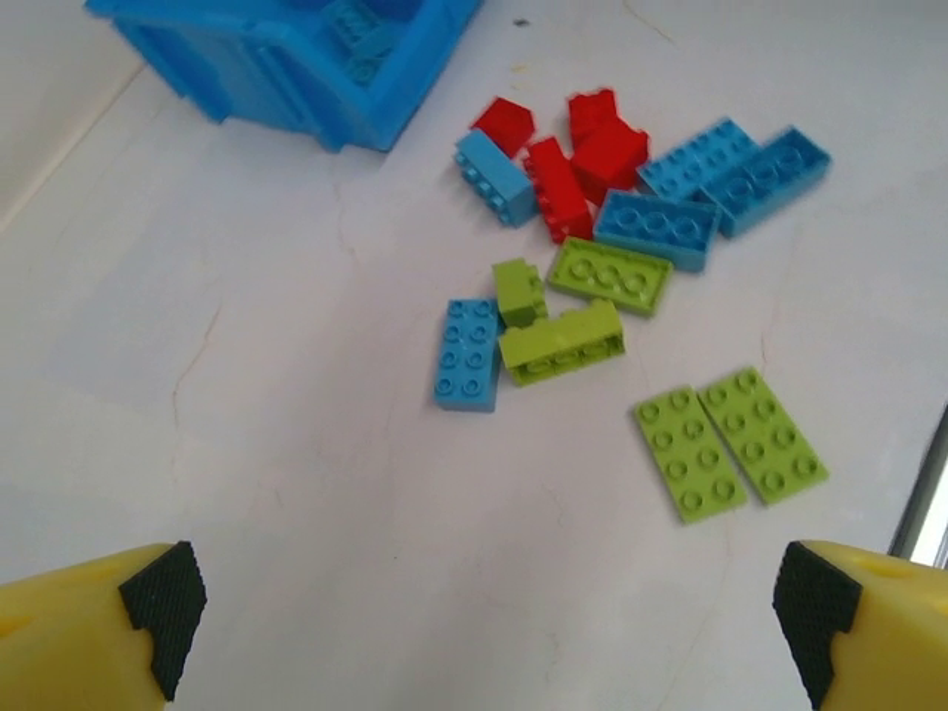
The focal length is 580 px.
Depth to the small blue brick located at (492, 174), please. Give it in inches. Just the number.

14.2

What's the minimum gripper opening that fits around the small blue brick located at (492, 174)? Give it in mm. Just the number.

27

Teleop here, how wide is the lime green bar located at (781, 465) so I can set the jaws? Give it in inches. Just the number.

1.2

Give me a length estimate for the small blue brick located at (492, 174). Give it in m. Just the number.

0.069

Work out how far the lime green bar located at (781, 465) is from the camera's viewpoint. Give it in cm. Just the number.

27.3

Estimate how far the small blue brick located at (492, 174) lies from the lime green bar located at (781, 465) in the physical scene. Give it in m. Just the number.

0.229

